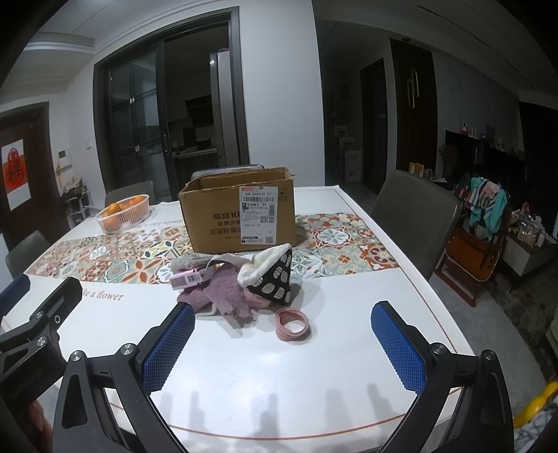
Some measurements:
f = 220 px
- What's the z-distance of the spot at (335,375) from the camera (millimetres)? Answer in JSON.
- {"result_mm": 215}
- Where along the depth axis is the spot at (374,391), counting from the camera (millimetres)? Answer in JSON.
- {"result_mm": 187}
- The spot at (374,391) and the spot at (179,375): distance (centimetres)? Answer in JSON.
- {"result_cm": 24.3}
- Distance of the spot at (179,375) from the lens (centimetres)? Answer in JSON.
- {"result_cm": 21.5}
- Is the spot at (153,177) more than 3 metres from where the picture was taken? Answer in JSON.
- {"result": false}
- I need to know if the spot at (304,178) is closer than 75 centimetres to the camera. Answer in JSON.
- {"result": false}
